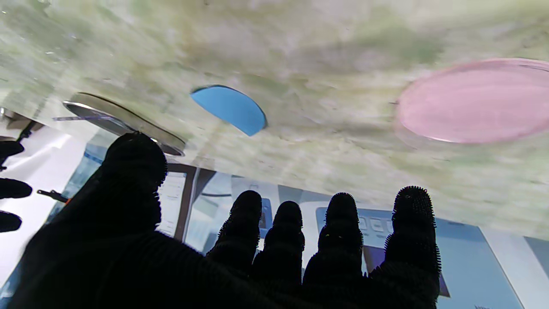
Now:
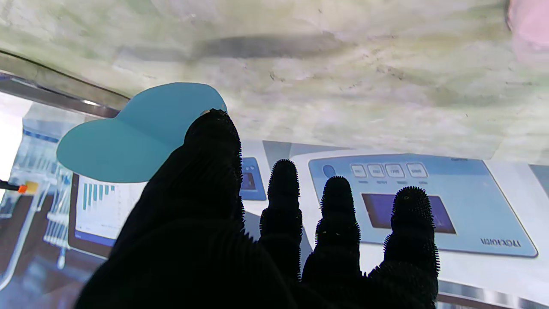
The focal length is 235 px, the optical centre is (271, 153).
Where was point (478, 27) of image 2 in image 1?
[392, 126]
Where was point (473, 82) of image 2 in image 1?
[409, 156]
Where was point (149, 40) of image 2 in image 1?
[208, 110]
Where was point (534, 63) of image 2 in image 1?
[439, 149]
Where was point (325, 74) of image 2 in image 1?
[314, 141]
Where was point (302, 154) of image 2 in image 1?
[310, 201]
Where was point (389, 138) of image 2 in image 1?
[375, 193]
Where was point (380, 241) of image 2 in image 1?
hidden
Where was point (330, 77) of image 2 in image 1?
[317, 143]
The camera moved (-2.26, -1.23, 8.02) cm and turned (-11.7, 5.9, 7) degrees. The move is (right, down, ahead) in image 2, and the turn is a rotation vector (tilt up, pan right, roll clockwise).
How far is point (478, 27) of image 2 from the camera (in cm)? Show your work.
In image 1: (392, 126)
Lens distortion: small
With the camera's turn undone = (392, 126) rotated by (11.7, -5.9, -7) degrees = (361, 65)
Shift in x = 361 − 478 = -117 px
Pixels from centre = 361 − 271 = 90 px
Depth = (focal length × move right − pixels from centre × move ahead) ÷ shift = (235 × (-2.26) − 90 × 8.02) ÷ (-117) = (-531.1 − 721.8) ÷ (-117) = -1252.9 ÷ (-117) = 10.7 cm
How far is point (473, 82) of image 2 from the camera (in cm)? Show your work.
In image 1: (409, 156)
Lens distortion: small
With the camera's turn undone = (409, 156) rotated by (11.7, -5.9, -7) degrees = (378, 94)
Shift in x = 378 − 473 = -95 px
Pixels from centre = 378 − 271 = 107 px
Depth = (focal length × move right − pixels from centre × move ahead) ÷ shift = (235 × (-2.26) − 107 × 8.02) ÷ (-95) = (-531.1 − 858.14) ÷ (-95) = -1389.24 ÷ (-95) = 14.6 cm
